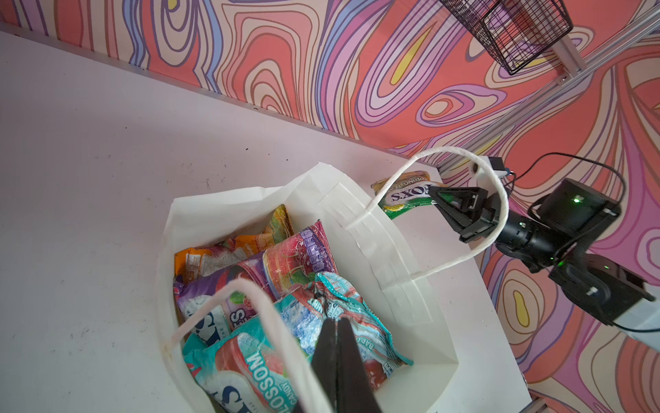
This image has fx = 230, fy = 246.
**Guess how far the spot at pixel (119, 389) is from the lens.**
26.1cm or so.

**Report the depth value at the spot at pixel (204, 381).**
I'd estimate 16.4cm.

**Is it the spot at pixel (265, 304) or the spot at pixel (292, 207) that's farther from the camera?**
The spot at pixel (292, 207) is more distant.

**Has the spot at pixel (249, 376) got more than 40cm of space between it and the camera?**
No.

